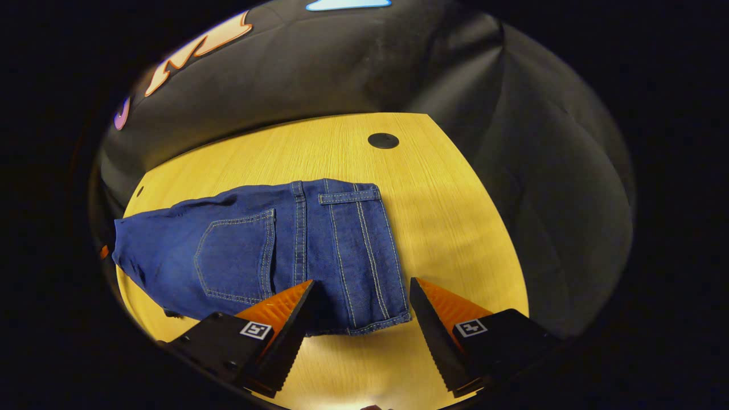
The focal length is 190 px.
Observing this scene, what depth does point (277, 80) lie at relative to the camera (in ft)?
0.737
